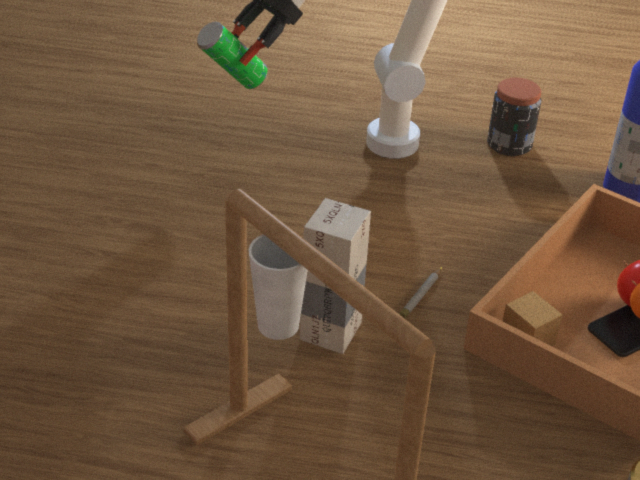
The distance separating the cup at (x=276, y=288) and the box at (x=349, y=252) is roughly 28cm.
Looking at the can at (x=231, y=55) and the box at (x=349, y=252), the camera sits closer to the box.
The surface at (x=245, y=298) has a depth from the camera of 130cm.
Given the cup at (x=276, y=288) and the surface at (x=44, y=139), the farther one from the lens is the surface at (x=44, y=139).
